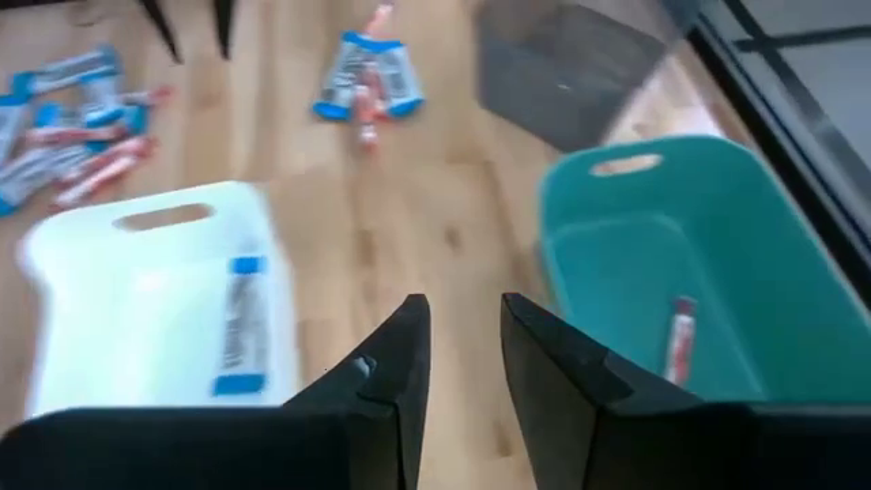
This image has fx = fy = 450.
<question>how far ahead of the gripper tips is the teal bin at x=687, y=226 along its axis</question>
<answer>21.6cm more.</answer>
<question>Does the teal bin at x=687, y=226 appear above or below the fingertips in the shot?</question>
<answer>In the shot, the teal bin at x=687, y=226 is above the fingertips.</answer>
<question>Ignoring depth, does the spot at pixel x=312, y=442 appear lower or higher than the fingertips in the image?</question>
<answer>In the image, the spot at pixel x=312, y=442 appears lower than the fingertips.</answer>
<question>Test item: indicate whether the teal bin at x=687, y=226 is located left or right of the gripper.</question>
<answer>Right, that's it.</answer>
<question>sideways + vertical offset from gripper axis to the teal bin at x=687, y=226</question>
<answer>It's 17.9cm to the right and 5.0cm down.</answer>
